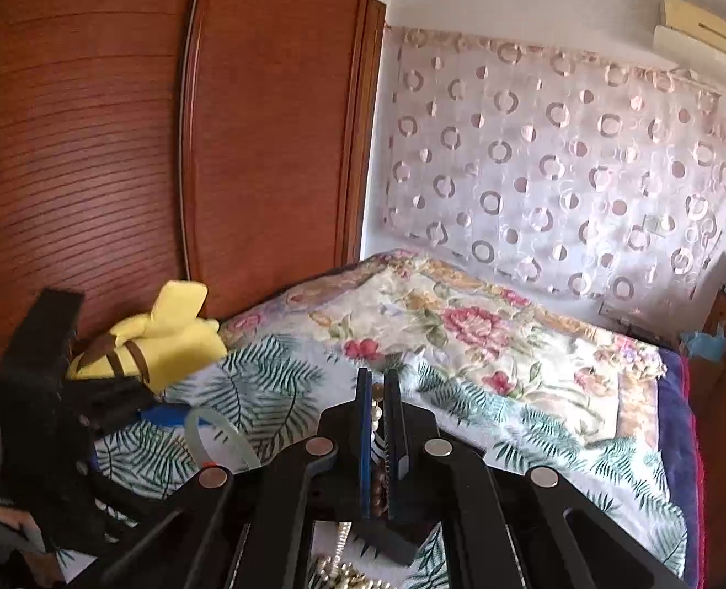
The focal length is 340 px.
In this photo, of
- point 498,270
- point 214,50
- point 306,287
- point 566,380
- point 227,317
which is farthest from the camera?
point 498,270

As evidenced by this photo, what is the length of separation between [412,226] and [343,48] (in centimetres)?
141.4

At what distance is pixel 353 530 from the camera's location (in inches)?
10.12

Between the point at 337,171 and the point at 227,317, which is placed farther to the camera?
the point at 337,171

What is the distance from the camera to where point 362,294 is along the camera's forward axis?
1.20m

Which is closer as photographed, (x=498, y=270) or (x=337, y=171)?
(x=337, y=171)

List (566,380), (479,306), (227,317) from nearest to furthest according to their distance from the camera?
(566,380), (227,317), (479,306)

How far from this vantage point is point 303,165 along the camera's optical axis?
3.760ft

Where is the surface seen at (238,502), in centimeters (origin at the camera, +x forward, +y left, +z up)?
(6.3, 2.9, -4.7)

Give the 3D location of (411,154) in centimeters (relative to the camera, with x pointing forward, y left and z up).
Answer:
(212.0, -32.0, 93.7)

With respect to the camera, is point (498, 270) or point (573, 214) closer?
point (573, 214)

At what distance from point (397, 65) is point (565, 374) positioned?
211.4 centimetres

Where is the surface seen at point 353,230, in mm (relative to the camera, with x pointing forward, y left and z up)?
(1667, 46, 317)

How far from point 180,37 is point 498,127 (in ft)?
5.71

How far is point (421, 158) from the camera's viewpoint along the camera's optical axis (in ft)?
6.87

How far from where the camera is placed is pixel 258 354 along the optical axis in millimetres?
493

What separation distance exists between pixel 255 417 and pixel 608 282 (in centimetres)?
203.7

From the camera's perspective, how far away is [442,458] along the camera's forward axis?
2.88 inches

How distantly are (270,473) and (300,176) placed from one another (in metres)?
1.20

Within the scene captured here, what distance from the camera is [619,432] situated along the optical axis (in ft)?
2.20

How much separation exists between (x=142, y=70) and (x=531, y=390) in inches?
53.05

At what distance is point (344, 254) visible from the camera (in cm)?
154.7

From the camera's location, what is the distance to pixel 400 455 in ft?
0.25
